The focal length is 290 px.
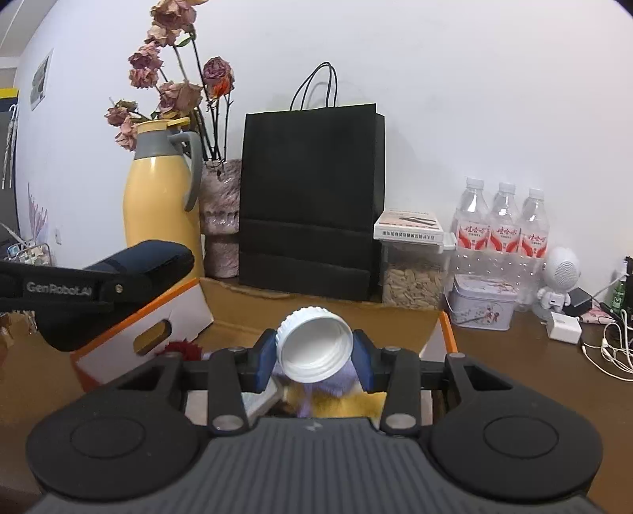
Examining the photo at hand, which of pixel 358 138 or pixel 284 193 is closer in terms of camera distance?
pixel 358 138

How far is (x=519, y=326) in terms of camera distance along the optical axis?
0.400m

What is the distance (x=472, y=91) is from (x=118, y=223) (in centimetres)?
109.4

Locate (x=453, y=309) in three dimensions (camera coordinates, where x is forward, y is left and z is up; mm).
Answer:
(426, -217, -71)

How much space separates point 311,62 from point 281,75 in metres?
0.072

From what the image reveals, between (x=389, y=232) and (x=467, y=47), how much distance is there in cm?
41.1

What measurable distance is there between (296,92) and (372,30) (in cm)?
21.0

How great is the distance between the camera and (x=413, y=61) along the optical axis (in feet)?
1.440

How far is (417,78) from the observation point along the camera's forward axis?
0.448 meters

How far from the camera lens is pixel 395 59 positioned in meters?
0.450

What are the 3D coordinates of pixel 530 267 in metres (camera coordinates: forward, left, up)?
(0.426, -0.383, -0.005)

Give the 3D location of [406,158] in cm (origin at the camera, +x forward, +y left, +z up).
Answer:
(50.5, -16.8, 19.7)

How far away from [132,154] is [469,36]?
3.127 ft

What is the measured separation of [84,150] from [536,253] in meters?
1.473

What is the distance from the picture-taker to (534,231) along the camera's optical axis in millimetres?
408

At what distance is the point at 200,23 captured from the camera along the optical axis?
0.547 meters

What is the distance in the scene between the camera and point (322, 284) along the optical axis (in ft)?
1.657

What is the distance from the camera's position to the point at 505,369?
30.6 cm

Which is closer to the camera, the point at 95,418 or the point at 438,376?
the point at 95,418

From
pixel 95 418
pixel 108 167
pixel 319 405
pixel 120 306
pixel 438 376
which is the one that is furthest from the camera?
pixel 108 167

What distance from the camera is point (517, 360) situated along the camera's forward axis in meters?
0.319

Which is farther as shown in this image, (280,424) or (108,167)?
(108,167)

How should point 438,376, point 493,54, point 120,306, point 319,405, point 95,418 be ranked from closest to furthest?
point 95,418 → point 438,376 → point 120,306 → point 319,405 → point 493,54
